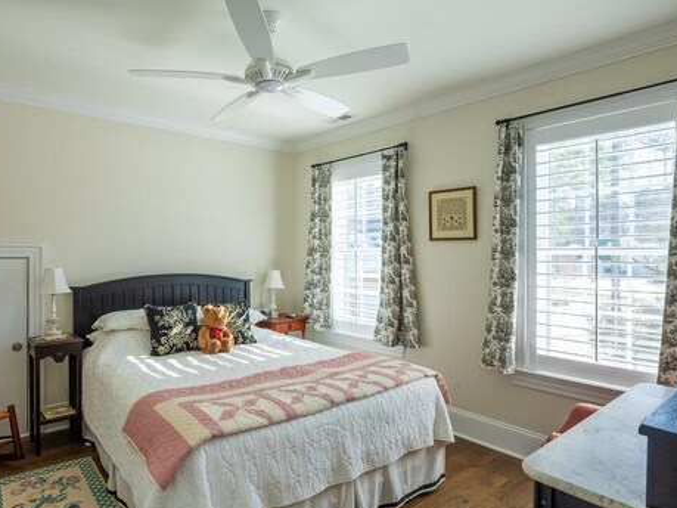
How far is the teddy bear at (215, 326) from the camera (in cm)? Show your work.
Endpoints: (215, 304), (215, 353)
Physical span: about 37.6 cm
Span in the image = 353 - 304 = 49 px
Focal length: about 440 px
Depth = focal length * physical span / span in the image = 440 * 37.6 / 49 = 337.6 cm
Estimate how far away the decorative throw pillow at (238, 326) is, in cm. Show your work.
Endpoints: (234, 302), (247, 344)
Physical span: about 36.4 cm
Span in the image = sqrt((247 - 234)^2 + (344 - 302)^2) = 44 px
Depth = focal length * physical span / span in the image = 440 * 36.4 / 44 = 364.0 cm
